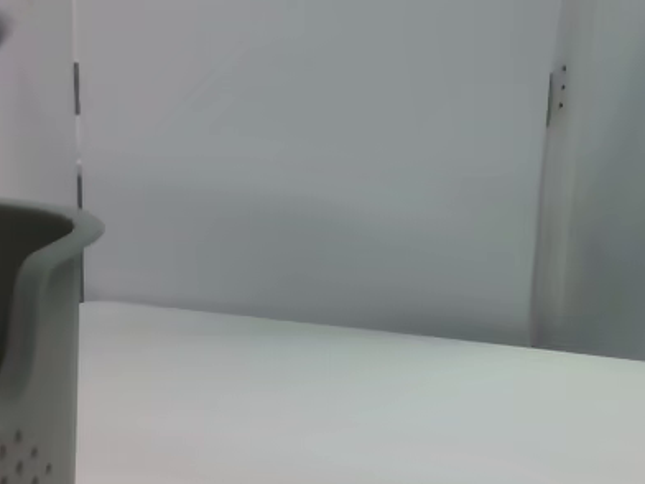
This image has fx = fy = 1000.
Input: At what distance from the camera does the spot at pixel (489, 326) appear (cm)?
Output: 84.5
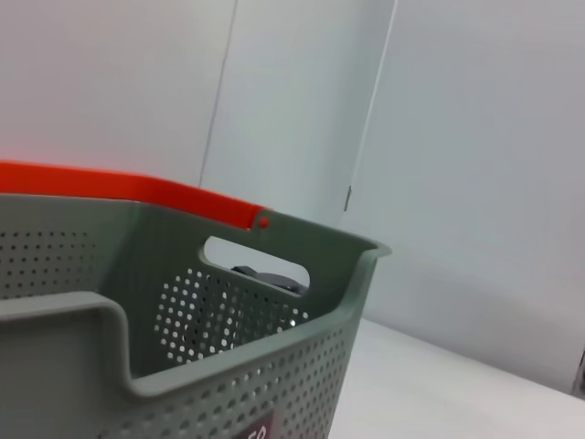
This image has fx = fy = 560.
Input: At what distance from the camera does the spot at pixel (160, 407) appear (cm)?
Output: 20.9
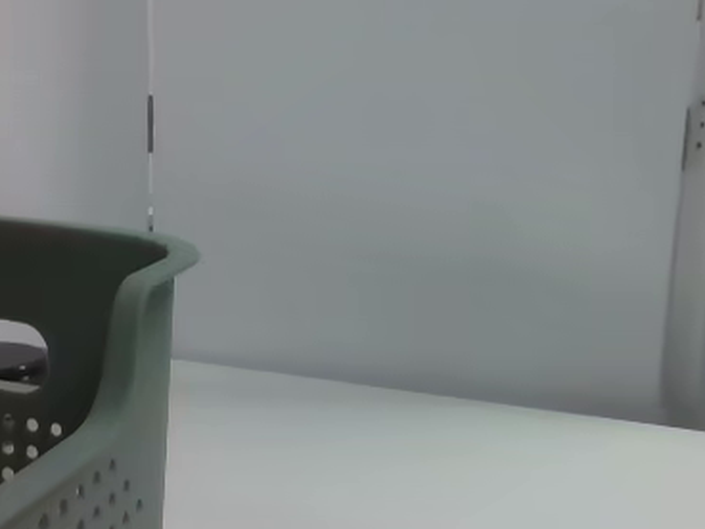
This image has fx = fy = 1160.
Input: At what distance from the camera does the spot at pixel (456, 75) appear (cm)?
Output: 83.1
